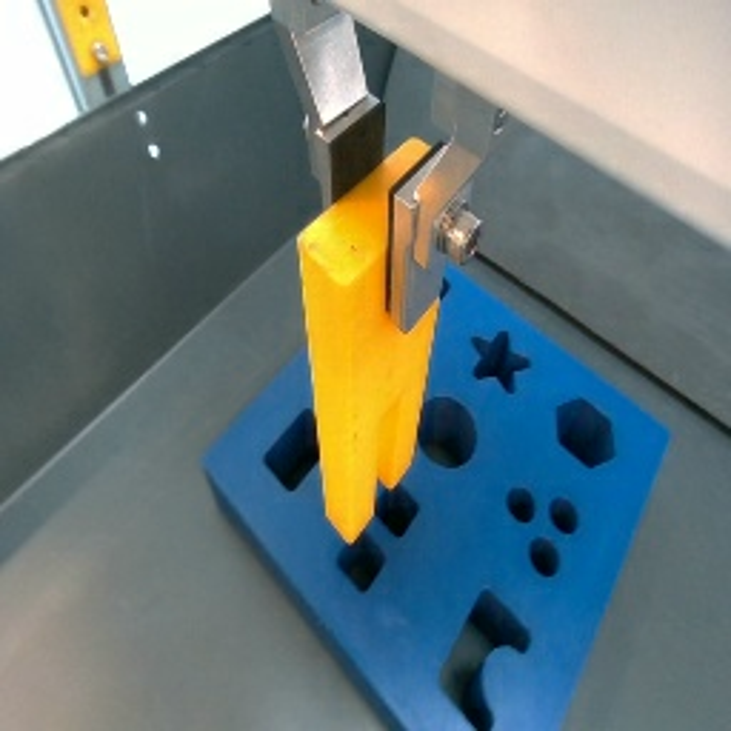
please estimate depth for the spot at pixel (x=675, y=304)
Answer: Around 0.375 m
The spot at pixel (x=58, y=61) and the spot at pixel (x=435, y=47): which is further from the camera?
Answer: The spot at pixel (x=58, y=61)
The spot at pixel (x=207, y=155) is how far from the camera?
Answer: Around 0.372 m
Now find how far the spot at pixel (x=178, y=244) is from the spot at pixel (x=187, y=418).
Answer: Around 0.111 m
How far is the spot at pixel (x=187, y=418) from where the picture was taken?
Answer: Around 0.362 m
Could you tell me how far apart the spot at pixel (x=435, y=47) and the spot at pixel (x=675, y=304) really are?
Answer: Around 0.392 m
